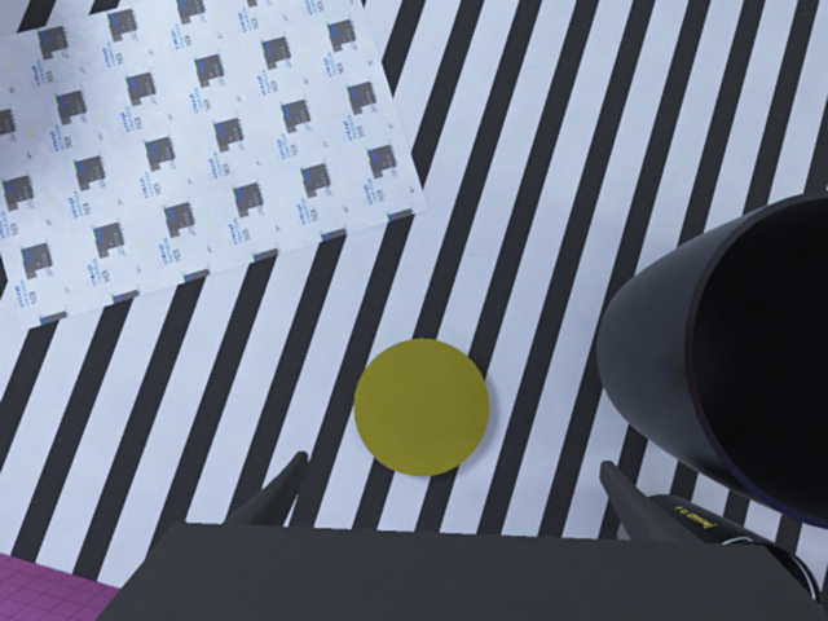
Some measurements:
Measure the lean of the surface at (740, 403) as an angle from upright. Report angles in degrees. 90 deg.
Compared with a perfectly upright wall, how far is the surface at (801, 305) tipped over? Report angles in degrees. 9 deg.
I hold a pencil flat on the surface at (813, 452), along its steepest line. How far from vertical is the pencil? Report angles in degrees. 7 deg.
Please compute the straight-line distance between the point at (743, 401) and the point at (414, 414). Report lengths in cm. 24.4 centimeters.
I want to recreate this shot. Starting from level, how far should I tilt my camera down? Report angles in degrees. 85 deg.
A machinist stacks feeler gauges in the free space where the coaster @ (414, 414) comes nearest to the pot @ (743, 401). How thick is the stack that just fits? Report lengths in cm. 8.2 centimeters.
